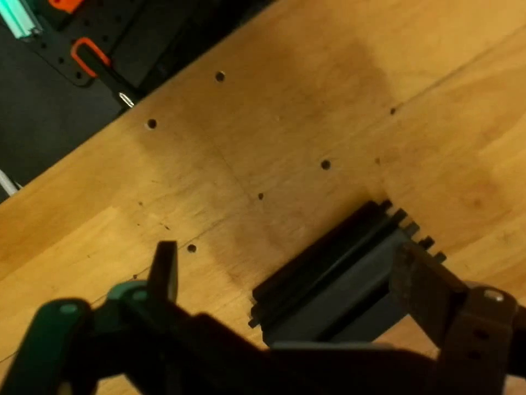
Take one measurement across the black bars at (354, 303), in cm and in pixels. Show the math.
True span ≈ 11.0 cm
Endpoints: (311, 245), (379, 335)
Span in pixels = √((379 − 311)² + (335 − 245)²) = 113 px
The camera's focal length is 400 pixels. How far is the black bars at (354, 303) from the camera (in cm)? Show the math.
Distance from the camera = focal length × true span / span in pixels = 400 × 11.0 / 113 = 38.9 cm
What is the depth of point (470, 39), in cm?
36.0
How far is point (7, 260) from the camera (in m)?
0.44
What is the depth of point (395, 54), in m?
0.37
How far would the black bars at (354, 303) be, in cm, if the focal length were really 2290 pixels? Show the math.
Distance from the camera = focal length × true span / span in pixels = 2290 × 11.0 / 113 = 222.9 cm
